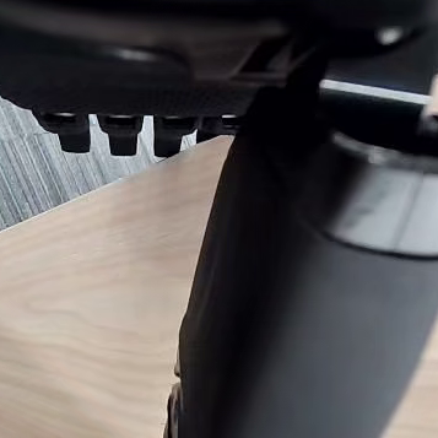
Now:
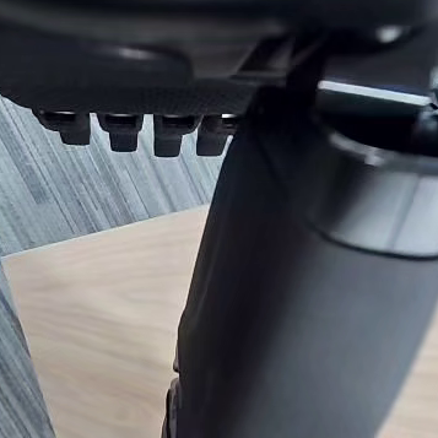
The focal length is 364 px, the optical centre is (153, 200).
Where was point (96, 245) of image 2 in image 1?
[1, 246]
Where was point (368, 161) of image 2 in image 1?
on the gripper
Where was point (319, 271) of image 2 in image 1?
on the gripper
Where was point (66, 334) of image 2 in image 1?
out of view
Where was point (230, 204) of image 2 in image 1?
on the gripper
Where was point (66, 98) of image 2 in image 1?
on the gripper
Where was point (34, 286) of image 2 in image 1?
out of view
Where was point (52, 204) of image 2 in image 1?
out of view
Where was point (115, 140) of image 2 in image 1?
on the gripper
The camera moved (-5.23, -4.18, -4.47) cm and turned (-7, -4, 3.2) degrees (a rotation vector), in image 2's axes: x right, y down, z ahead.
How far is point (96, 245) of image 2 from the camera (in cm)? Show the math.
Match in image 1: (1, 246)
Lens distortion: small
With the camera's turn undone = (1, 246) rotated by (7, 4, -3.2) degrees = (33, 208)
Shift in x = 33 - 96 = -63 px
Pixels from centre = 33 - 153 = -120 px
Depth = (focal length × move right - pixels from centre × move ahead) / shift = (364 × (-5.23) - (-120) × (-4.47)) / (-63) = (-1903.72 - 536.4) / (-63) = -2440.12 / (-63) = 38.7 cm
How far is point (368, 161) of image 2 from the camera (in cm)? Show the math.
Match in image 1: it moves with the camera, so can't triangulate
Estimated depth ≈ 3.9 cm
